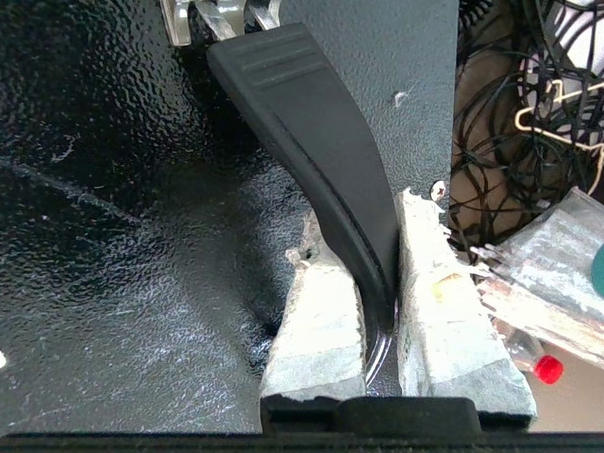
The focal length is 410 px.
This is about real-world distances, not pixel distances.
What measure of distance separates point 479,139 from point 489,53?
12.1cm

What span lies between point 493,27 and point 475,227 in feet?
0.982

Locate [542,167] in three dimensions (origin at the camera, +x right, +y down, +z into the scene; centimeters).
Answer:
(38.4, -9.6, 61.7)

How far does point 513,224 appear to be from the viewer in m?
0.669

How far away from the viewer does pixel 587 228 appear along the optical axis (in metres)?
0.420

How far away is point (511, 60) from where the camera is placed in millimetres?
544

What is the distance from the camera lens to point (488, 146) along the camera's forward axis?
60.1 cm

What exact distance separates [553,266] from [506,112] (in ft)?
0.876

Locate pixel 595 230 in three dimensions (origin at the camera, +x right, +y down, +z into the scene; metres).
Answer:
(0.321, 0.004, 0.416)

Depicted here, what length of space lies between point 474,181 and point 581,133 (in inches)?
7.49

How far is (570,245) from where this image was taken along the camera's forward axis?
41.8 centimetres

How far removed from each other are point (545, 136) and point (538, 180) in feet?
0.275

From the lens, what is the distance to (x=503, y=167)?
0.615 m

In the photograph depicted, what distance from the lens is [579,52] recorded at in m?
0.534

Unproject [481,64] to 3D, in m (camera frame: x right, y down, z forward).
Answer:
(0.253, -0.229, 0.550)

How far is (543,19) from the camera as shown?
20.15 inches

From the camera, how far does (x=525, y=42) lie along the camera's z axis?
527mm

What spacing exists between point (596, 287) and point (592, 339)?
53 millimetres
